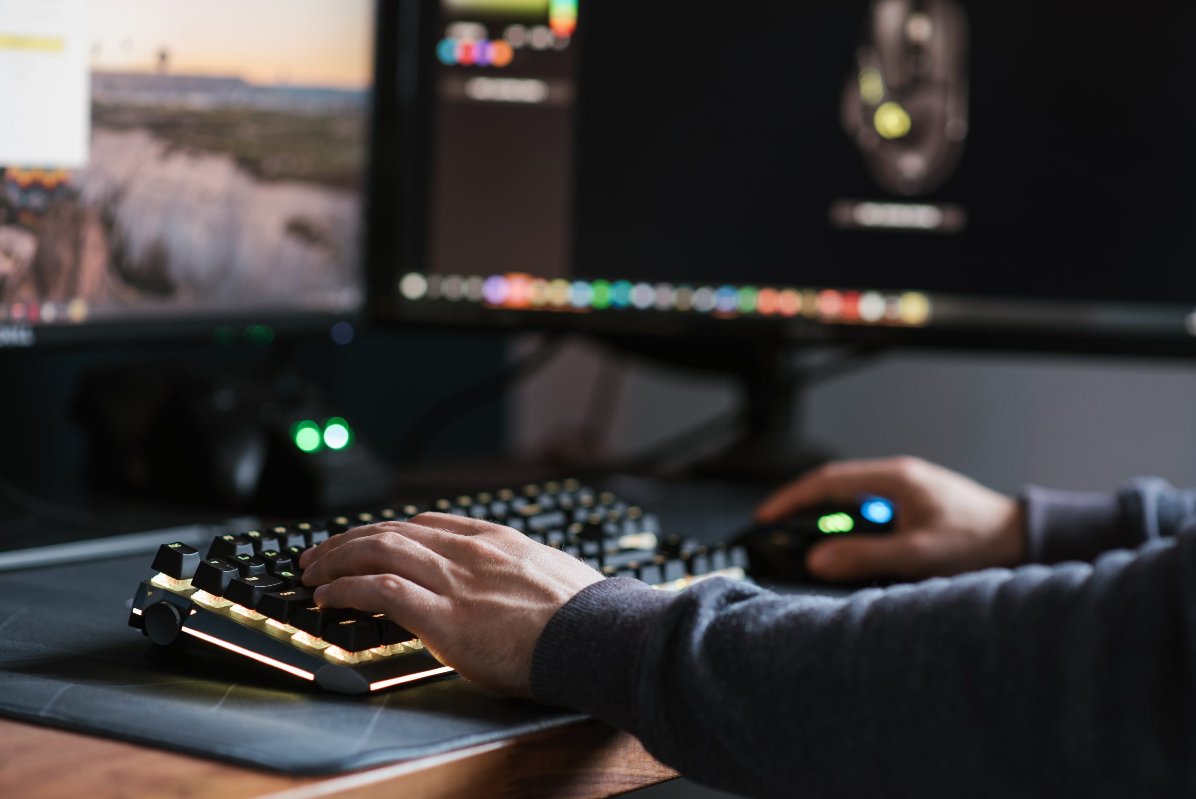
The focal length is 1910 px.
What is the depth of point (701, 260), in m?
1.73
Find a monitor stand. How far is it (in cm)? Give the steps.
Pixel: (758, 403)
Edge pixels: (615, 341), (833, 453)
Size in pixels = √((833 − 615)² + (453 − 341)²) = 245 px
Physical size ≈ 23.4 cm
Distance from the camera = focal length × physical size / size in pixels = 1910 × 23.4 / 245 = 182.4 cm
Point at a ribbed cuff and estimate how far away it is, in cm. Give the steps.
Pixel: (597, 650)
Edge pixels: (565, 706), (637, 580)
Size in pixels = √((637 − 565)² + (706 − 580)²) = 145 px
Physical size ≈ 8.0 cm
Distance from the camera = focal length × physical size / size in pixels = 1910 × 8.0 / 145 = 105.4 cm
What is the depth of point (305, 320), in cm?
166.0
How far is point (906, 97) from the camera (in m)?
1.71
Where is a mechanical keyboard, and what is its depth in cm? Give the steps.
Pixel: (364, 643)
Edge pixels: (129, 623), (742, 547)
Size in pixels = √((742 − 129)² + (623 − 547)²) = 618 px
Physical size ≈ 36.1 cm
Distance from the camera = focal length × physical size / size in pixels = 1910 × 36.1 / 618 = 111.6 cm
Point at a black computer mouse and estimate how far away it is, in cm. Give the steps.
Pixel: (812, 529)
Edge pixels: (750, 556), (895, 506)
Size in pixels = √((895 − 750)² + (556 − 506)²) = 153 px
Physical size ≈ 11.6 cm
Distance from the camera = focal length × physical size / size in pixels = 1910 × 11.6 / 153 = 144.8 cm
